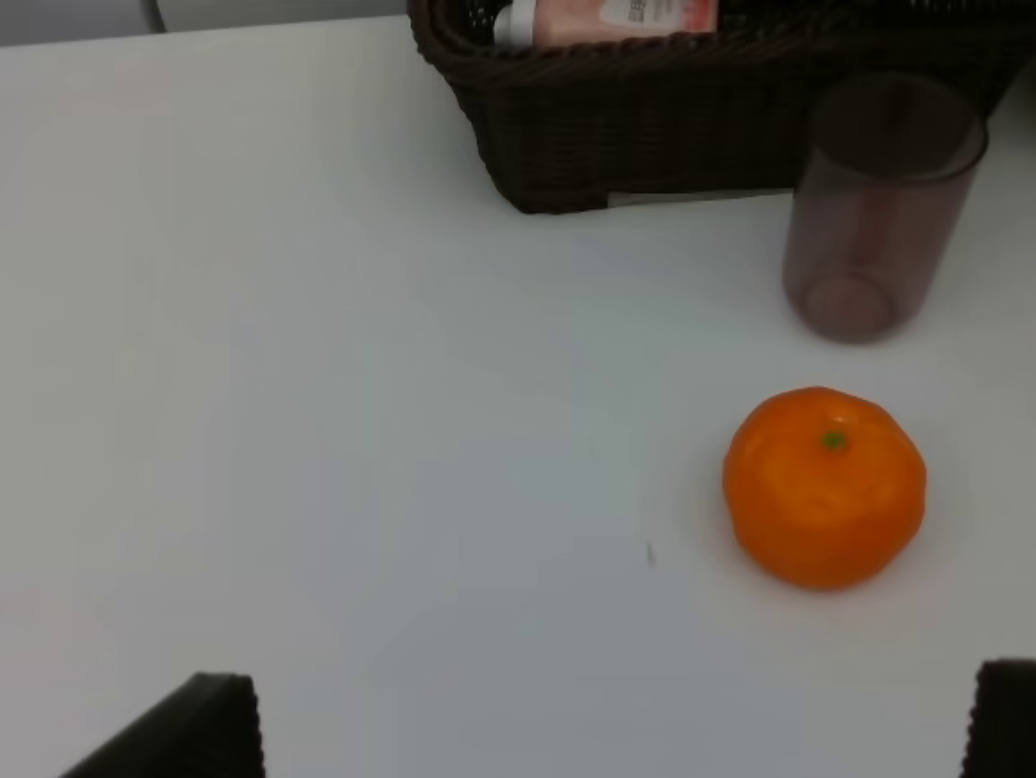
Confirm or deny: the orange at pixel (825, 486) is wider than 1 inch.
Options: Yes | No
Yes
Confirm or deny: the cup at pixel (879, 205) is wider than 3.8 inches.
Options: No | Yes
No
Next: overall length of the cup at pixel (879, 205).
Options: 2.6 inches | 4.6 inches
4.6 inches
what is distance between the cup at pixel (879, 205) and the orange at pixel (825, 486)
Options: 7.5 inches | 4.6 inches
4.6 inches
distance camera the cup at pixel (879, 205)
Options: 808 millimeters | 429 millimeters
429 millimeters
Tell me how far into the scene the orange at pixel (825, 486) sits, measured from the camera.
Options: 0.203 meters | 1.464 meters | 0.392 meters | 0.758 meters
0.392 meters
